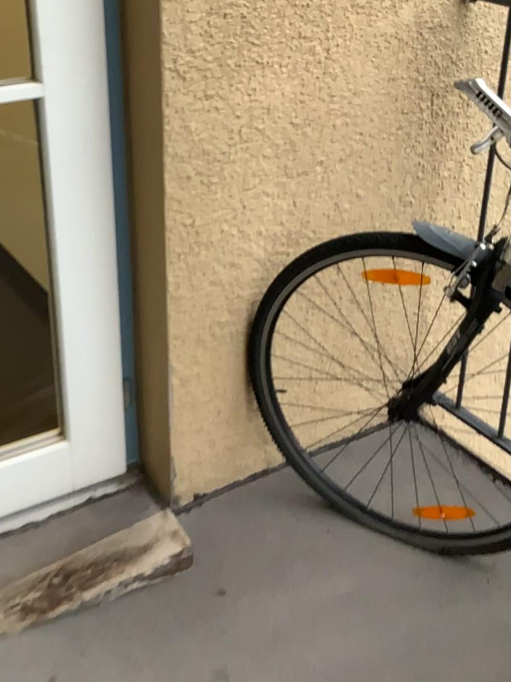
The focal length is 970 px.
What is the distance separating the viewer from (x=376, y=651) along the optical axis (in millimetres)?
1792

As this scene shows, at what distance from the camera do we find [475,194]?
2.19 metres

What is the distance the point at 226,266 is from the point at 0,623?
0.79 m

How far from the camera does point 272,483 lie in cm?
218

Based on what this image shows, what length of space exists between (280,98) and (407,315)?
68 centimetres

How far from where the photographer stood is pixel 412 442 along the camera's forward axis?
2.28 metres

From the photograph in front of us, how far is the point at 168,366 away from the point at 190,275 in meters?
0.20

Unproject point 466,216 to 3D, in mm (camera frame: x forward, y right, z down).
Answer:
(2184, 474, -280)

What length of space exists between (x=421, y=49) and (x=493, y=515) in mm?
991

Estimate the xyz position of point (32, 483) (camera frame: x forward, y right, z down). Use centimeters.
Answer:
(207, -47, 30)

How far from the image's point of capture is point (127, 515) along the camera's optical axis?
2076 mm

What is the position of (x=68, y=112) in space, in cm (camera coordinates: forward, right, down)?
(178, -35, -43)

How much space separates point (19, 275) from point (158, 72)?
1515 mm

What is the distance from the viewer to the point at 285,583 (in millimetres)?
1929

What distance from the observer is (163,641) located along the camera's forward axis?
1802 mm

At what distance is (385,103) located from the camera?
196 centimetres

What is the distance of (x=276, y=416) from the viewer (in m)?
2.09
